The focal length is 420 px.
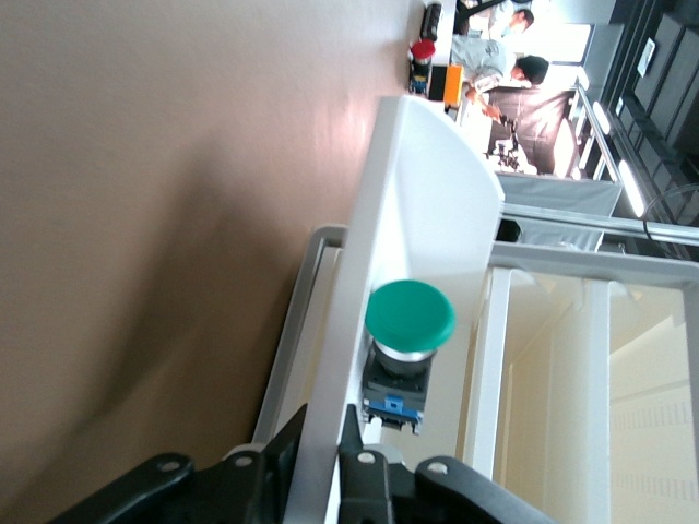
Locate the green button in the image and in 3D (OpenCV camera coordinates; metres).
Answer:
(409,316), at (0.024, 0.021, 0.179)

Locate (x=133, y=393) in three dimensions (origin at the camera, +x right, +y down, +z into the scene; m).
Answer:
(-0.088, 0.051, 0.170)

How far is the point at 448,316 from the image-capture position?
17.9 cm

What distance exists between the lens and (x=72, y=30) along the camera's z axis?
12.2cm

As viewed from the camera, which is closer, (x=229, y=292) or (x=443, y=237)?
(x=229, y=292)

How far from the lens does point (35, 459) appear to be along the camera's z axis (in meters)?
0.13

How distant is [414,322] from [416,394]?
48 millimetres

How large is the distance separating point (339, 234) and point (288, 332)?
88mm

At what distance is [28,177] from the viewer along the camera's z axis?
4.56 inches

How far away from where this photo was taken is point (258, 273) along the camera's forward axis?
0.26 m

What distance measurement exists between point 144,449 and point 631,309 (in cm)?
34.3

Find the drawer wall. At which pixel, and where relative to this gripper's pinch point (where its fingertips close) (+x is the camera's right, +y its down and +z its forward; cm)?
(421, 218), offset (5.2, -9.1, 9.3)

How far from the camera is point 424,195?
0.798 ft

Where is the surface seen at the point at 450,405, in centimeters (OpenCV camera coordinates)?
(7.2, 10.2, 31.1)

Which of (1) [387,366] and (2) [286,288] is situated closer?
(1) [387,366]

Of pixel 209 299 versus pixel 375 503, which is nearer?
pixel 375 503

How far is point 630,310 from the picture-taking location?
0.33m

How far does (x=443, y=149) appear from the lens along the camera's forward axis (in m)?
0.22

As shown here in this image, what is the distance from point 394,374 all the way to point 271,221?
12.6 centimetres
